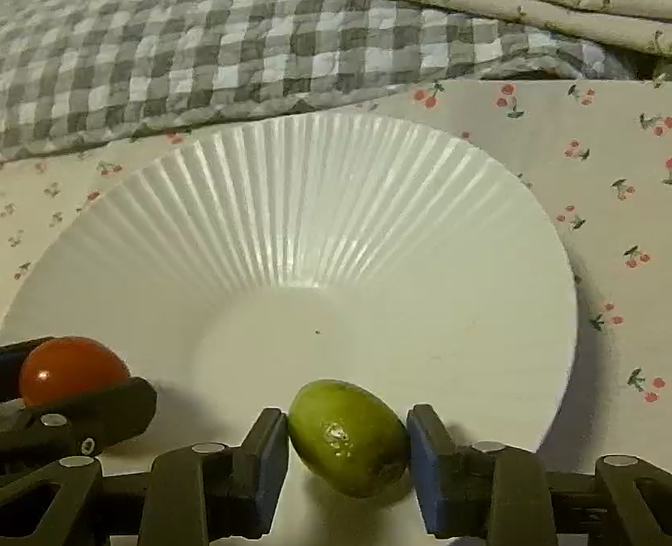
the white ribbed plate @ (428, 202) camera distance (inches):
9.3
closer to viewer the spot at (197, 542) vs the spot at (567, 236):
spot at (197, 542)
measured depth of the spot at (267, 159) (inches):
10.7
